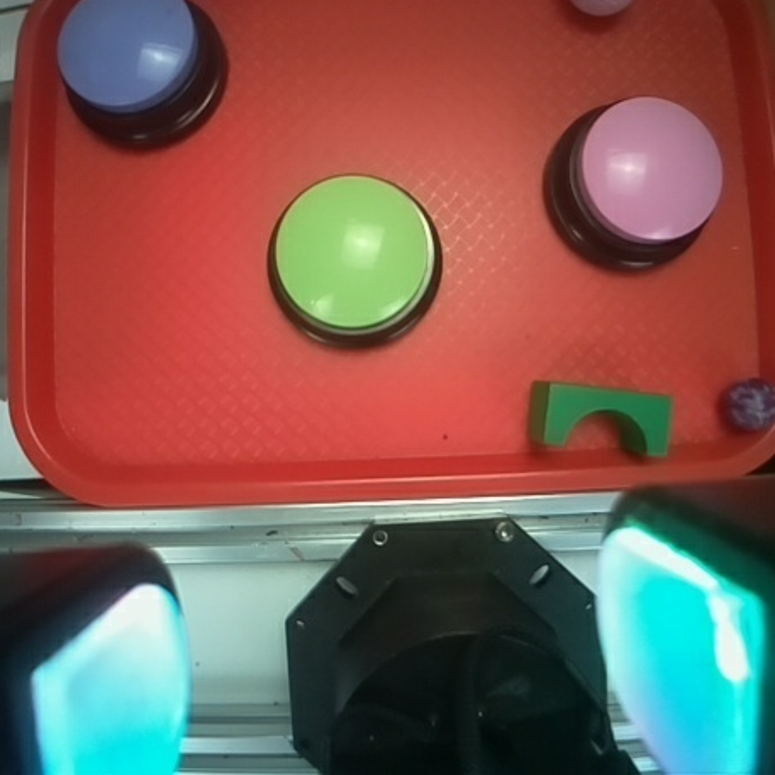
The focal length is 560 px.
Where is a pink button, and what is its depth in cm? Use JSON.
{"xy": [648, 172], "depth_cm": 26.5}
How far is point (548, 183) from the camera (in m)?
0.29
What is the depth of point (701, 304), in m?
0.30
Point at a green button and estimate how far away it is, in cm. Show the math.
Pixel: (353, 255)
Edge pixels: (268, 261), (440, 261)
Size in pixels = 440 - 268 = 172 px
True size ≈ 8.3 cm
Distance from the camera = focal length · true size / size in pixels = 560 · 8.3 / 172 = 27.0 cm
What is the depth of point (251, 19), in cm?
30.5
